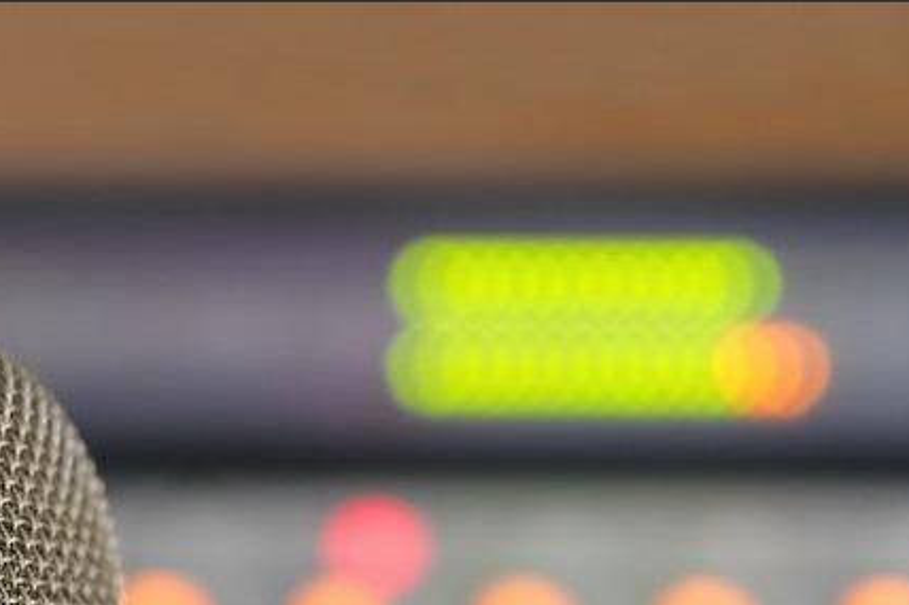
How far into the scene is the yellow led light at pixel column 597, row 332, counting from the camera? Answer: approximately 69.0 cm
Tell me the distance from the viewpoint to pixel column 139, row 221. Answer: approximately 70.5 cm
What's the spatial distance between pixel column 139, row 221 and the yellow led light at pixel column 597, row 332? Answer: approximately 10.4 cm
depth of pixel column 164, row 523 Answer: approximately 71.8 cm
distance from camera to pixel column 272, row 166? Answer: approximately 71.3 cm
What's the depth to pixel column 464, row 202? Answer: approximately 69.6 cm
